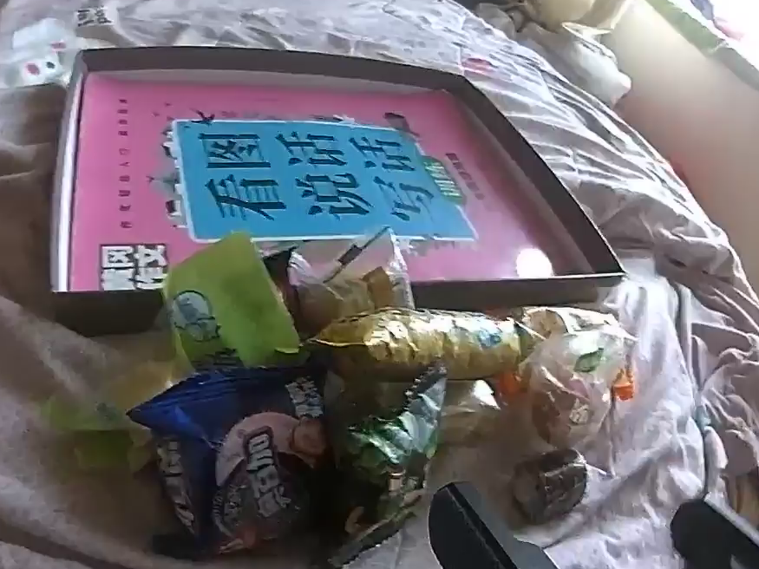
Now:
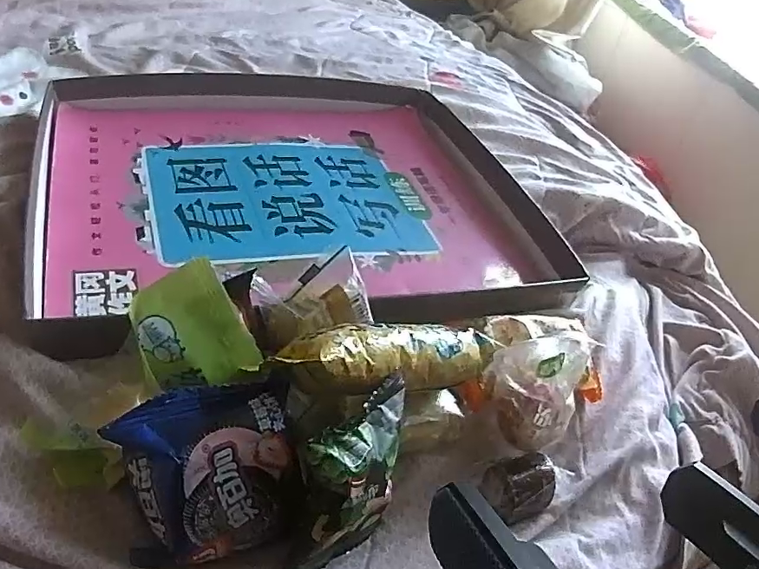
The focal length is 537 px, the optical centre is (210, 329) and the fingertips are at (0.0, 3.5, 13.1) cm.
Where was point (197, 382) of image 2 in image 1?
[232, 363]
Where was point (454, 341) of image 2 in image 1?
[495, 330]
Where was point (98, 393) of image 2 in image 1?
[125, 371]
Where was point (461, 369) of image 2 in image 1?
[500, 360]
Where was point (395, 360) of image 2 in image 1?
[438, 347]
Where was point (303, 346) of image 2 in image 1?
[344, 329]
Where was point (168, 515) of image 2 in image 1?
[197, 503]
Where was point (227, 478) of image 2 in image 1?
[261, 465]
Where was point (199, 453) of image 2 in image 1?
[234, 438]
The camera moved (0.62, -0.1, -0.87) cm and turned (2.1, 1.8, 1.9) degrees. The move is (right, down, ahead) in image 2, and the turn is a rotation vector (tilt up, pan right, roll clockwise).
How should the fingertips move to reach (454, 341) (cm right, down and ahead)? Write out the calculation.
Same point in image 1: (495, 330)
Lens distortion: too large to triangulate
Depth by eye ≈ 19.6 cm
Right of the camera ≈ 9.6 cm
Down from the camera ≈ 0.5 cm
Offset = (right, down, depth) − fingertips = (9.6, 0.5, 19.6) − (0.0, 3.5, 13.1) = (9.6, -3.0, 6.5) cm
Would closing now pinch that exact spot? no
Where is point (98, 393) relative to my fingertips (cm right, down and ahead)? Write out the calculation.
Same point in image 1: (125, 371)
Lens distortion: too large to triangulate
Depth by eye ≈ 19.8 cm
Right of the camera = (x − centre x) × depth ÷ focal length = (98 − 210) × 19.8 ÷ 537 = -4.1 cm
Down from the camera = (y − centre y) × depth ÷ focal length = (393 − 329) × 19.8 ÷ 537 = 2.4 cm
Offset = (right, down, depth) − fingertips = (-4.1, 2.4, 19.8) − (0.0, 3.5, 13.1) = (-4.1, -1.1, 6.7) cm
Would closing now pinch that exact spot? no
